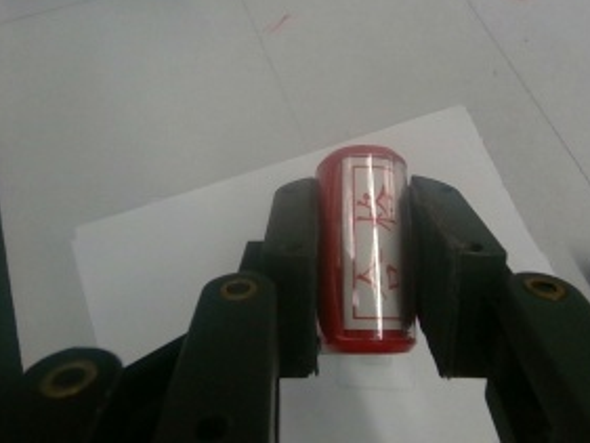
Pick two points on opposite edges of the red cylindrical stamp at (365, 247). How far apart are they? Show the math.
Actual size ≈ 4.2 cm
Endpoints: (364, 145), (367, 351)
Apparent size = √((367 - 364)² + (351 - 145)²) = 206 px
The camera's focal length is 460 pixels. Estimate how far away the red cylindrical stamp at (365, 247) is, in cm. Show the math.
Depth = focal length × actual size / apparent size = 460 × 4.2 / 206 = 9.4 cm
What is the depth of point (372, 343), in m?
0.087
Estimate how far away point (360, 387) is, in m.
0.136
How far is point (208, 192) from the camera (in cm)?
15.8
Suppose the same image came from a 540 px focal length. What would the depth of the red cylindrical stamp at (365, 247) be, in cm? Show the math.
Depth = focal length × actual size / apparent size = 540 × 4.2 / 206 = 11.0 cm
